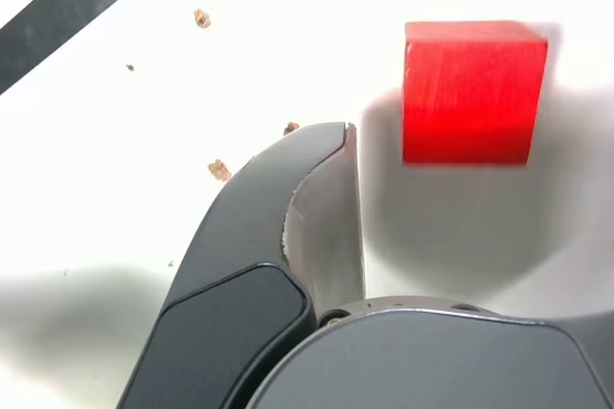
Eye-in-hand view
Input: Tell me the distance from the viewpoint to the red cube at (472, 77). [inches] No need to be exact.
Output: 5 inches
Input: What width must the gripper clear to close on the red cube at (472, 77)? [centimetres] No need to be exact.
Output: 4 centimetres
